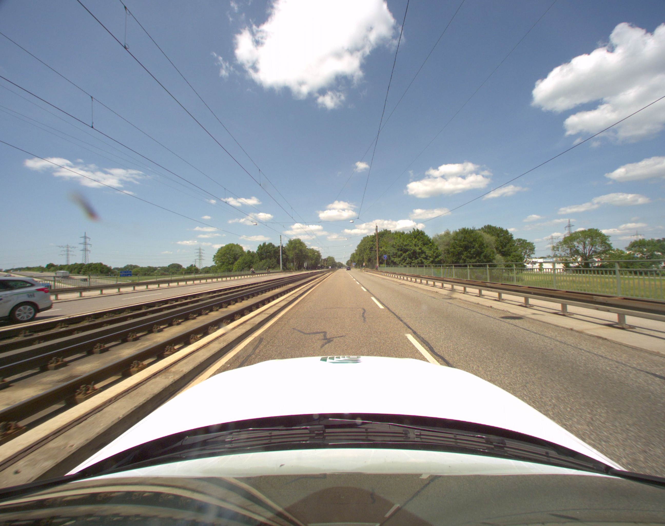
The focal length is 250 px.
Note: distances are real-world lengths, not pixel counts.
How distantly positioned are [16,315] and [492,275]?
20759 mm

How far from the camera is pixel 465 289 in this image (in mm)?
12835

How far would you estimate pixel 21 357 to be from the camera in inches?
161

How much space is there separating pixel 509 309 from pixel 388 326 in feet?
14.1

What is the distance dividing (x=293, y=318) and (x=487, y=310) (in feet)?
20.0

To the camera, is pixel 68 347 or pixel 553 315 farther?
pixel 553 315

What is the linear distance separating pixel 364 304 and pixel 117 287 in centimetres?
1932

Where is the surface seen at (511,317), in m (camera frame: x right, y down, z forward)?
(4.81, 1.52, 6.86)

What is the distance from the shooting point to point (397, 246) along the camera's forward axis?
52690mm

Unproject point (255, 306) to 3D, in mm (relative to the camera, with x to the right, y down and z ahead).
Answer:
(-2968, 1616, 9061)

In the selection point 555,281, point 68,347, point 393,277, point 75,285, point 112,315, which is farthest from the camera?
point 393,277

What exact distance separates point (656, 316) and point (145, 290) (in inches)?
1035

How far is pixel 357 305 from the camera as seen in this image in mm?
9276

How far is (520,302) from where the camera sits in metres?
8.71

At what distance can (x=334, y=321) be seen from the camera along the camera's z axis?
680 cm

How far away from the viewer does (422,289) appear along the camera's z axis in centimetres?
1459

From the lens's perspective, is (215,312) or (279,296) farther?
(279,296)

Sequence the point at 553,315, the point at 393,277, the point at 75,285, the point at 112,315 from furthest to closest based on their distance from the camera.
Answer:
1. the point at 393,277
2. the point at 75,285
3. the point at 112,315
4. the point at 553,315

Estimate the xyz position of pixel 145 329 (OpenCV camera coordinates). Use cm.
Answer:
(-451, 159, 586)

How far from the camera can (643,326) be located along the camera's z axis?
530 centimetres

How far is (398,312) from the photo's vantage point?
7.81 metres

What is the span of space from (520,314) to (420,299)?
3.96 metres

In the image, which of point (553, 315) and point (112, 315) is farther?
point (112, 315)
